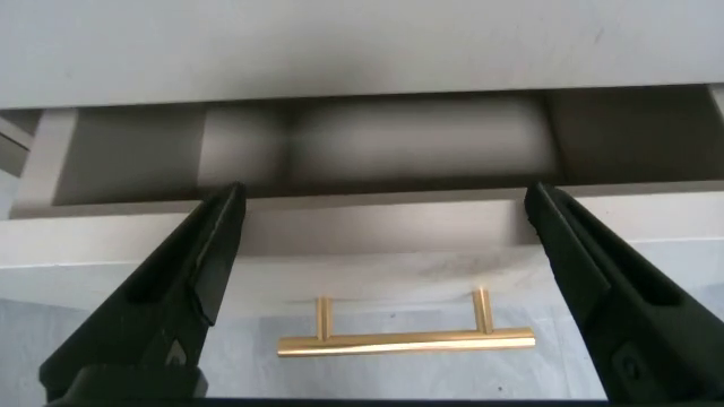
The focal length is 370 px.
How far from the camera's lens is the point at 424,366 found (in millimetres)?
570

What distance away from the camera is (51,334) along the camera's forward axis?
0.633 m

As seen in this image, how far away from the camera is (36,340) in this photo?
0.635 metres

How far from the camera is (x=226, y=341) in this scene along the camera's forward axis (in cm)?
60.4

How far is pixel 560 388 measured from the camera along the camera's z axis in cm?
55.4

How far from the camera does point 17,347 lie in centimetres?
63.3

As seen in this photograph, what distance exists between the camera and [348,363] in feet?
1.882

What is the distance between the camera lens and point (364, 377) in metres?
0.568
